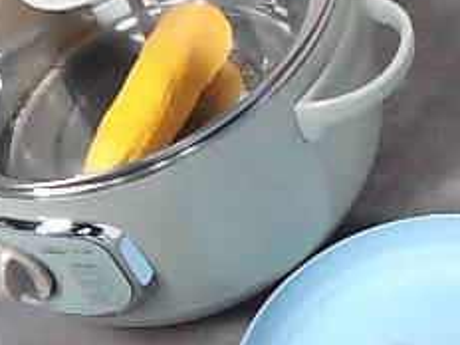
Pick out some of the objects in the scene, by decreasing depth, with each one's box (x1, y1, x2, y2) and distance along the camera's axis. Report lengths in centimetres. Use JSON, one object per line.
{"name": "yellow corn cob", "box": [178, 59, 246, 139], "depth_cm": 51.1}
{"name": "yellow corn cob", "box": [83, 2, 232, 172], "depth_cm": 49.0}

